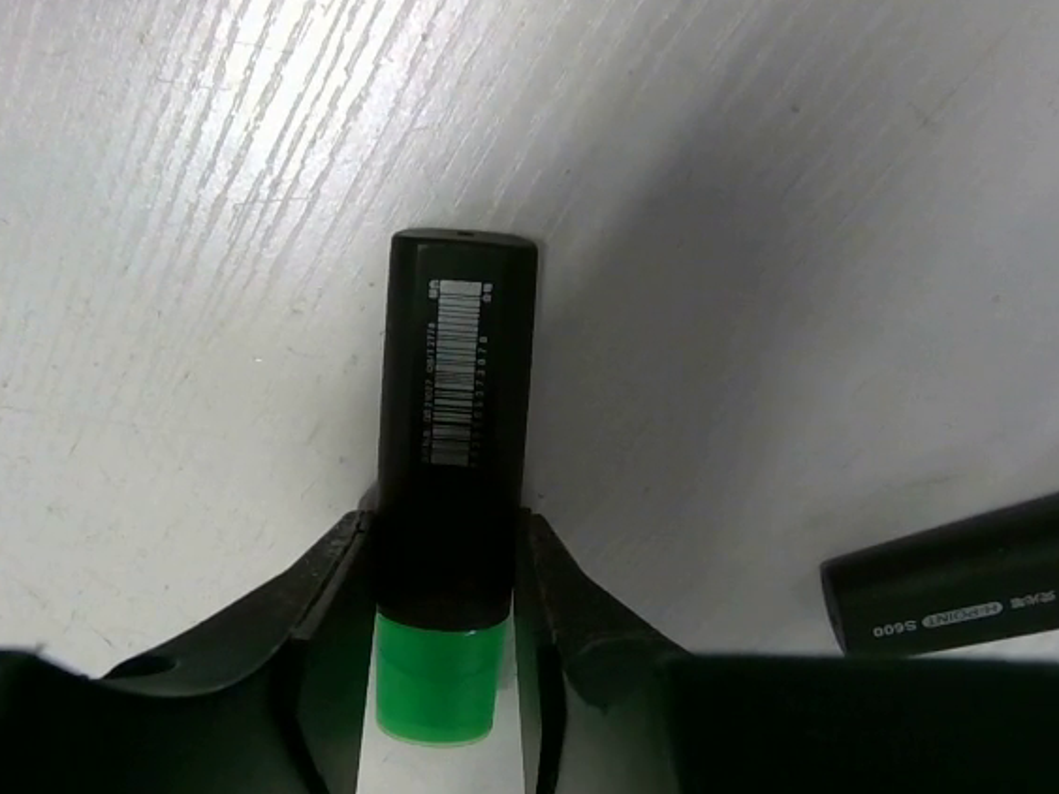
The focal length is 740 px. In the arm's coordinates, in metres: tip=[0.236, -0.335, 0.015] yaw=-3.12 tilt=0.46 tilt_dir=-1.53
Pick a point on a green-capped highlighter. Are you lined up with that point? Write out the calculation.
Green-capped highlighter: at (463, 285)
Where the gripper would land: (446, 530)
Offset right in the picture ~ 0.004 m
Offset up in the picture ~ 0.051 m
Picture right, in the arm's axes = (cos(yaw), sin(yaw)) = (cos(-3.12), sin(-3.12)) = (-1.000, -0.022)
Picture up, in the arm's axes = (-sin(yaw), cos(yaw)) = (0.022, -1.000)
Move = offset right * picture right + offset up * picture up = 0.004 * (-1.000, -0.022) + 0.051 * (0.022, -1.000) = (-0.003, -0.051) m
Goal = tip + move = (0.236, -0.335) + (-0.003, -0.051) = (0.233, -0.386) m
Distance to move = sqrt((-0.003)**2 + (-0.051)**2) = 0.051 m
Lined up (within 0.02 m)? 0.051 >= 0.02, so no
